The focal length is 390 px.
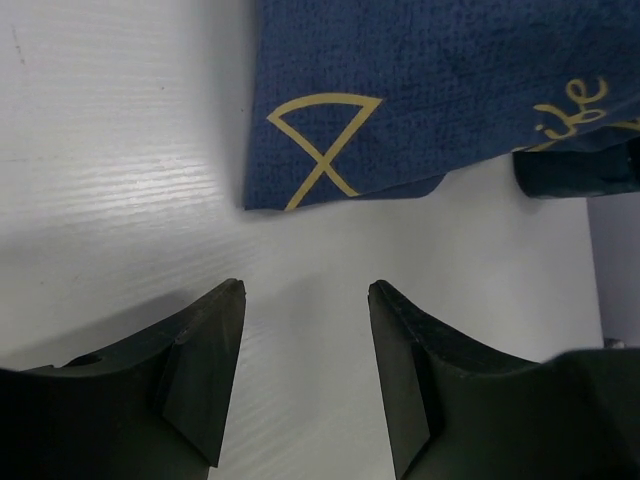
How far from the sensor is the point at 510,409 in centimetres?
4.8

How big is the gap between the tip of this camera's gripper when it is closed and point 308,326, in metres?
0.062

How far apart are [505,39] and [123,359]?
15.1cm

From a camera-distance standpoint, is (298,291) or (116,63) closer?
(116,63)

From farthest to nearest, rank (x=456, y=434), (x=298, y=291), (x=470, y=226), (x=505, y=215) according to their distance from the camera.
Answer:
(x=505, y=215) > (x=470, y=226) > (x=298, y=291) > (x=456, y=434)

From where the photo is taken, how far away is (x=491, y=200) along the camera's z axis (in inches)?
13.50

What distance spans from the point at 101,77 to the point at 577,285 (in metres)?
0.534

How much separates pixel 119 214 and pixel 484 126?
14.7 centimetres

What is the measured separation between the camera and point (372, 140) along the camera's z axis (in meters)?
0.159

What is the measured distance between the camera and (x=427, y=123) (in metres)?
0.155

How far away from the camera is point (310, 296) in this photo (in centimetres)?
20.7

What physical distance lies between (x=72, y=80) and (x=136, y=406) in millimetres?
125

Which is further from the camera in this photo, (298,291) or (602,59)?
(298,291)

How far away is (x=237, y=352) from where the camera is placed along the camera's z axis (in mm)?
142

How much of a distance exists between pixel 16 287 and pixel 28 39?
0.082m

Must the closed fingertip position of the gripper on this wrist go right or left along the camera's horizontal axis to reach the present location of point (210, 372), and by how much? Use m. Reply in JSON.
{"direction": "left", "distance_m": 0.025}

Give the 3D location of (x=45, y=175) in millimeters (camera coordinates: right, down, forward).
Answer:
(-94, -24, 131)

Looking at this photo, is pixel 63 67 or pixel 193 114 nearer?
pixel 63 67

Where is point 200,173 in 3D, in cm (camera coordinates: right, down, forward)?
(-5.3, -3.1, 16.8)

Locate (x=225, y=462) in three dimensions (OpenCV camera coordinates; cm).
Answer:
(-4.3, 9.7, 17.3)

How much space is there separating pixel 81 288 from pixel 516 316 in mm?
356

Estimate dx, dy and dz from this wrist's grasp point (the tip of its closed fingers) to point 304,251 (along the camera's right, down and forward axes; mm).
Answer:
(-4, -13, 56)

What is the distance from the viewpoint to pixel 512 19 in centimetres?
13.0

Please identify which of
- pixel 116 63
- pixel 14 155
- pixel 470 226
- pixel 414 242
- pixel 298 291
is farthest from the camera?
pixel 470 226

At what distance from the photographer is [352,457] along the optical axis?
224 millimetres

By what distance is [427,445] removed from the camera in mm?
76

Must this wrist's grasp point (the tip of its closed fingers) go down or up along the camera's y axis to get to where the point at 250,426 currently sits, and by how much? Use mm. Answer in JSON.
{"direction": "down", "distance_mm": 68}
